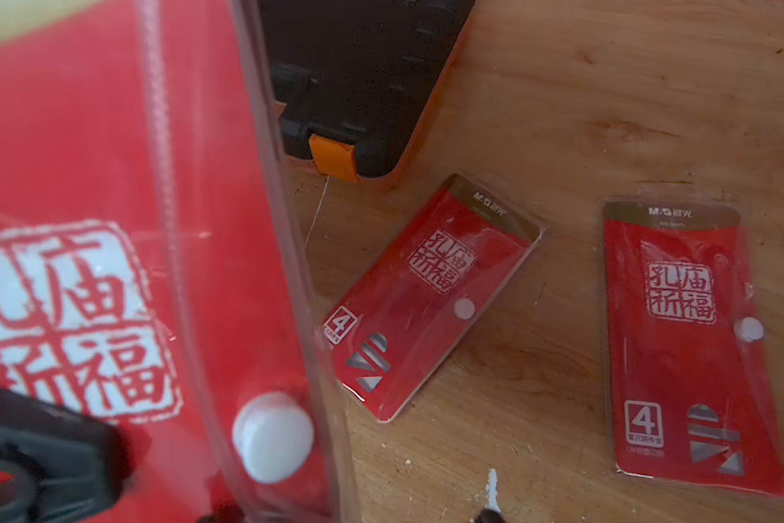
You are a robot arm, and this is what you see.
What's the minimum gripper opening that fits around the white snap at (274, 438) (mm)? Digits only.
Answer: 14
